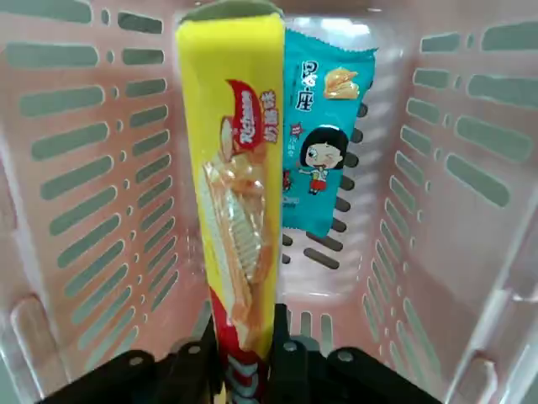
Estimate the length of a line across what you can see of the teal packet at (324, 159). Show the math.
True size: about 12.4 cm
Endpoints: (321, 237), (330, 46)
Apparent size = sqrt((330 - 321)^2 + (237 - 46)^2) = 191 px
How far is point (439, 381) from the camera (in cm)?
14.4
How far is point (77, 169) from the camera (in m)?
0.146
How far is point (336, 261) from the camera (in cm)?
27.4
